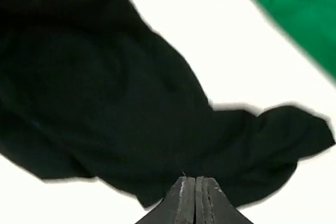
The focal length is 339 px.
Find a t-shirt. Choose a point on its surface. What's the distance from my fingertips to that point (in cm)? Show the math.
Where the fingertips would meet: at (195, 184), depth ≈ 14.9 cm
T-shirt: at (70, 96), depth ≈ 29.7 cm
Ahead = object depth − fingertip depth = 29.7 − 14.9 = 14.8 cm
Right of the fingertips ≈ -11.0 cm
Down from the fingertips ≈ -5.7 cm
Distance = √(ahead² + right² + down²) = √(14.8² + (-11.0)² + (-5.7)²) = 19.3 cm
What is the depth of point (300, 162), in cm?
36.9
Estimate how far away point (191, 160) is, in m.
0.33
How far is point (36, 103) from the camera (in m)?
0.30
